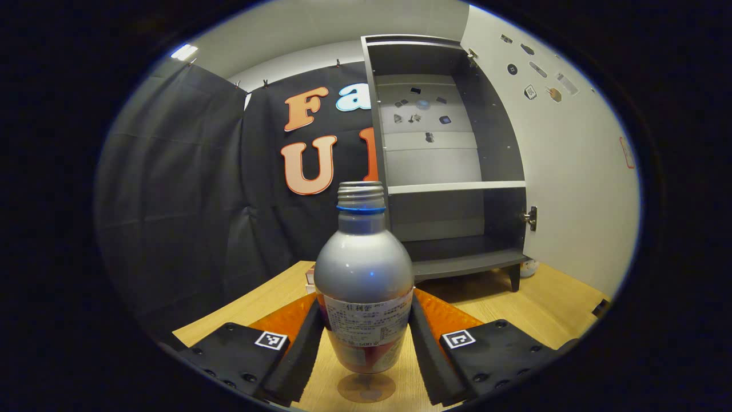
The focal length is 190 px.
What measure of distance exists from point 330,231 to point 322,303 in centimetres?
76.4

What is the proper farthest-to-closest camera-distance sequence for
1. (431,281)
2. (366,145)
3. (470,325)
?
(366,145) → (431,281) → (470,325)

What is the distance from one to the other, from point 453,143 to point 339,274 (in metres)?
0.686

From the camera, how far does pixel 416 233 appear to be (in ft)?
2.008

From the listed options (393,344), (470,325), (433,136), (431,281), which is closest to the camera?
(470,325)

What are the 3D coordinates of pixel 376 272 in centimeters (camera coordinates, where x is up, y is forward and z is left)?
(-3.8, 8.8, -0.6)

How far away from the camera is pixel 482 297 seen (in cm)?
35.8

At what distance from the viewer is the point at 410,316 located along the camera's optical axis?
10.7cm

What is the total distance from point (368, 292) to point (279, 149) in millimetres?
980

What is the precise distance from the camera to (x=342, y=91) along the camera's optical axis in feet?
2.621

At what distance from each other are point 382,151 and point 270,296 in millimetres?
566

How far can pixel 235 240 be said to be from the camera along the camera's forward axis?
738 millimetres

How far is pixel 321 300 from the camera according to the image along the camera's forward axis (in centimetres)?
9.7

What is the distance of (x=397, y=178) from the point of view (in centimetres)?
63.9

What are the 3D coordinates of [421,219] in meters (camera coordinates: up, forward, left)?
(-0.045, 0.602, -0.192)

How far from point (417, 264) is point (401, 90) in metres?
0.756

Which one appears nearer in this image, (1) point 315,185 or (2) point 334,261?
(2) point 334,261

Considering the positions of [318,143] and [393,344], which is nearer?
[393,344]

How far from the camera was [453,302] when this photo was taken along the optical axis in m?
0.375

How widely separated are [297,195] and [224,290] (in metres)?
0.681

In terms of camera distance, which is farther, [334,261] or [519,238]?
[519,238]

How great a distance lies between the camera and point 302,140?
82.5cm

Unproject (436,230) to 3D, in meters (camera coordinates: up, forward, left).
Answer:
(-0.089, 0.599, -0.250)
